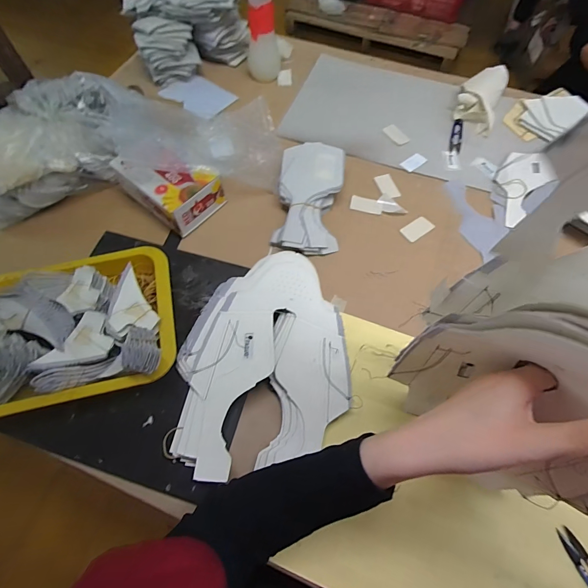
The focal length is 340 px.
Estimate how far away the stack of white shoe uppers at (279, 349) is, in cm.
44.8
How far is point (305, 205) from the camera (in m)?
0.564
